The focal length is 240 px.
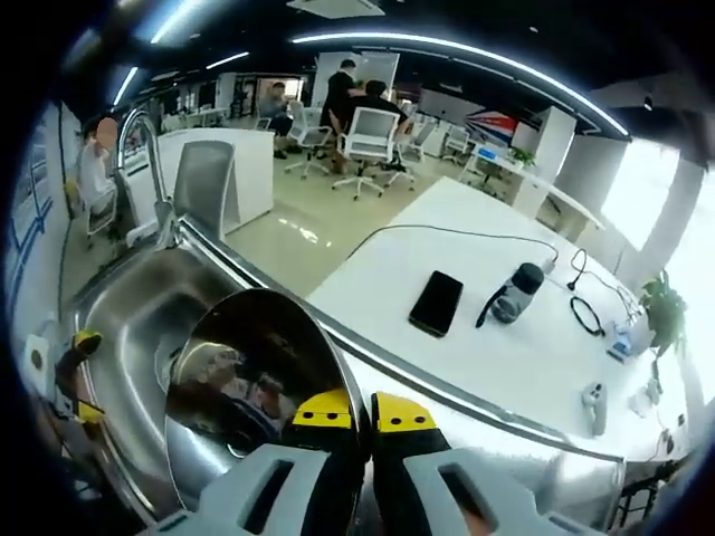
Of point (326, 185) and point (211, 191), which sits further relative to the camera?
point (326, 185)

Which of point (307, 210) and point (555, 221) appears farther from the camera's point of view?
point (555, 221)

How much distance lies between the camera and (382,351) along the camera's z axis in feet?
0.986

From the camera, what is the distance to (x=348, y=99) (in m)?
2.041

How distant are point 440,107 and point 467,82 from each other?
877mm

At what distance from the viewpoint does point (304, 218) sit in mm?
2032

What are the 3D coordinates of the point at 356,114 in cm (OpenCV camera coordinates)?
(-12.2, -152.7, 187.5)

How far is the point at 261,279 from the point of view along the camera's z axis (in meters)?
0.355

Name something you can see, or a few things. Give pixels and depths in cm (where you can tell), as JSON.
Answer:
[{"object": "sink", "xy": [122, 318]}, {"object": "dark bottle", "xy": [514, 293], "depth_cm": 40.5}, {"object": "white table", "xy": [447, 357], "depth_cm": 36.5}, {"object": "bowl", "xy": [251, 374], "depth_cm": 15.7}, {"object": "black phone", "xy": [436, 302], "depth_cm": 44.6}]

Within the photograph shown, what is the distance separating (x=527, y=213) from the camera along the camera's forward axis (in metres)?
2.808

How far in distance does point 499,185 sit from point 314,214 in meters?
3.465

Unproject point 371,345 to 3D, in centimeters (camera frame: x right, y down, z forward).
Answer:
(0.2, 9.4, 30.4)

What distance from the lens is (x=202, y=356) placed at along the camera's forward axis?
0.153 metres

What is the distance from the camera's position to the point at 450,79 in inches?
131.73

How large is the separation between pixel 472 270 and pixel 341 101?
2.568 m

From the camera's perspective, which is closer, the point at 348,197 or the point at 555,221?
the point at 348,197

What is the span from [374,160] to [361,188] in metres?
0.479

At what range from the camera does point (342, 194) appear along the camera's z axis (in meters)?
2.503
